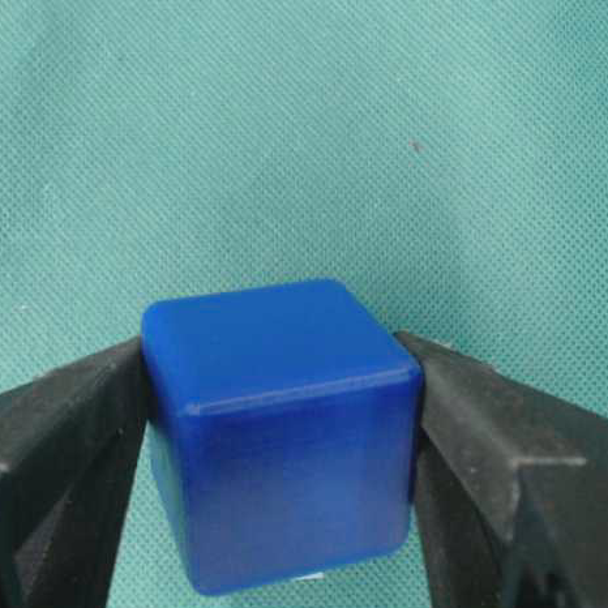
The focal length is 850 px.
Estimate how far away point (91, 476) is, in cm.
12.6
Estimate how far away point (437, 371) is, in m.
0.13
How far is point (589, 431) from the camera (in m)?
0.10
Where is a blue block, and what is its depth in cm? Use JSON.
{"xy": [282, 437], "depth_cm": 12.7}
